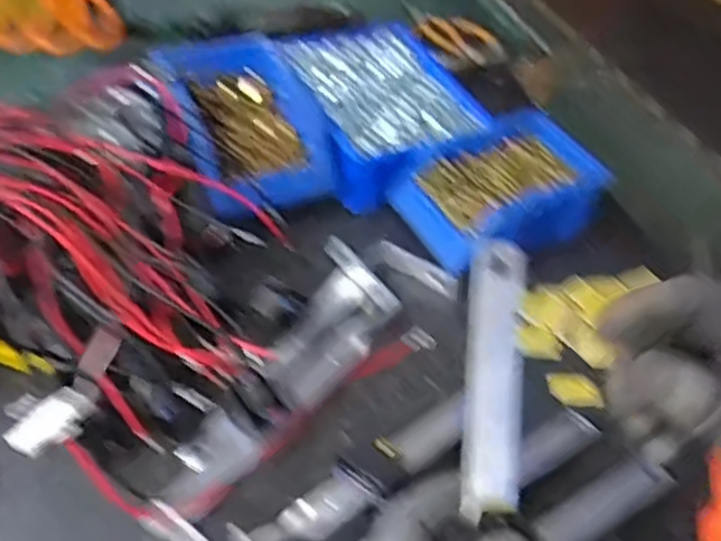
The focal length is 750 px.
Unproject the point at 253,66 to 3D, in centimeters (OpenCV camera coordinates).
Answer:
(-10.2, -19.5, 72.5)

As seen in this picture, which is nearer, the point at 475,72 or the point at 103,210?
the point at 103,210

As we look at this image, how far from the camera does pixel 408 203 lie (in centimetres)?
65.3

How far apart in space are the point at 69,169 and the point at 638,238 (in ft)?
1.568

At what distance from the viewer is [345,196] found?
0.676 m

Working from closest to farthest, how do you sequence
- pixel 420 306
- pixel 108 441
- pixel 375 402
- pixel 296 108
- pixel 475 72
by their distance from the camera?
pixel 108 441, pixel 375 402, pixel 420 306, pixel 296 108, pixel 475 72

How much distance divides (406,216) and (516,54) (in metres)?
0.349

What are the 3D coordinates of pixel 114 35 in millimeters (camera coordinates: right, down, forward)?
(-246, -235, 758)

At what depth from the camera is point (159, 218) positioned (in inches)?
22.41

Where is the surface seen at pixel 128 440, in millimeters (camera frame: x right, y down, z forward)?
(-149, 109, 478)

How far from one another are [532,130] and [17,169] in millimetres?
426

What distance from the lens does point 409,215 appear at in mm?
650

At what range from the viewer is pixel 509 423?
0.342 m

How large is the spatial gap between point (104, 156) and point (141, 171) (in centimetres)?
2.9

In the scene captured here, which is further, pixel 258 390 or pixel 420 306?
pixel 420 306

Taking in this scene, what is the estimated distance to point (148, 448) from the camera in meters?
0.484

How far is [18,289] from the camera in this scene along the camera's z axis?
0.514 metres

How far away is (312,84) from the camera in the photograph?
71.1 centimetres

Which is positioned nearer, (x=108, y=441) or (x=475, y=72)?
(x=108, y=441)

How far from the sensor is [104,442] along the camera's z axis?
0.473 m

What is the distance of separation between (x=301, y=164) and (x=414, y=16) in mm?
377

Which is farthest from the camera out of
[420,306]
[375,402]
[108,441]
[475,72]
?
[475,72]

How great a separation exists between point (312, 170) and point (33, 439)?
1.374 ft
